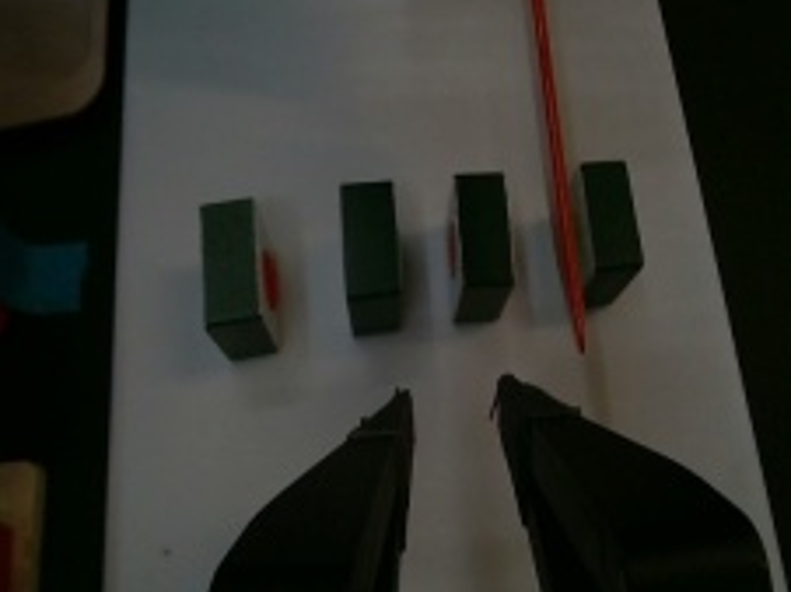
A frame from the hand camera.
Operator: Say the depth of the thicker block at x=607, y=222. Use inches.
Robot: 7.9 inches
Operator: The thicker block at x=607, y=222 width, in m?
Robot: 0.020 meters
